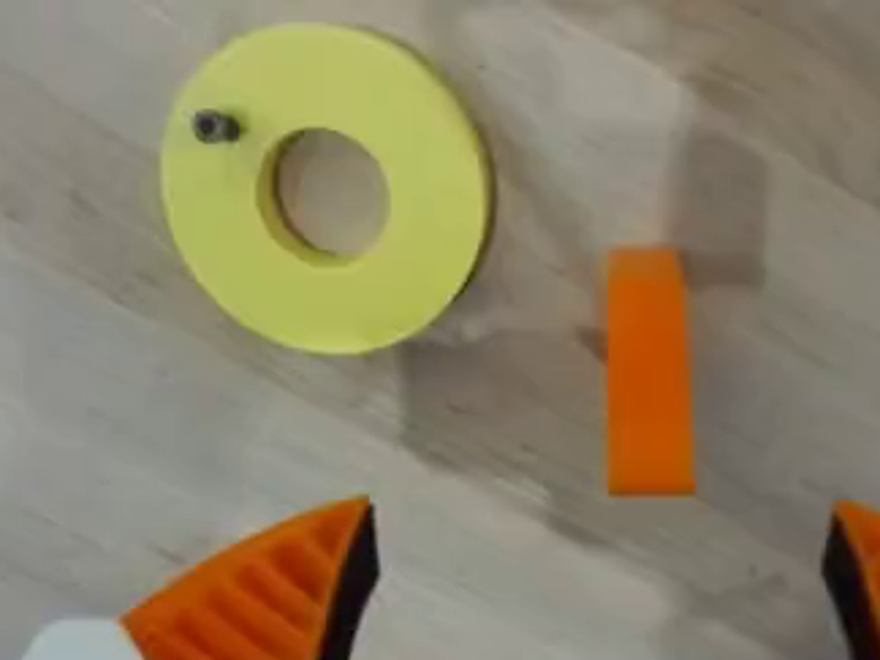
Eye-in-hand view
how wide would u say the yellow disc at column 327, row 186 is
3.4 in.

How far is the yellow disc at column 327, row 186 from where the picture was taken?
11.2 in.

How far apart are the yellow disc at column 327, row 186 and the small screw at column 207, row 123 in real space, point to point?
1.5 in.

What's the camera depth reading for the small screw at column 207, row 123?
10.1 in.

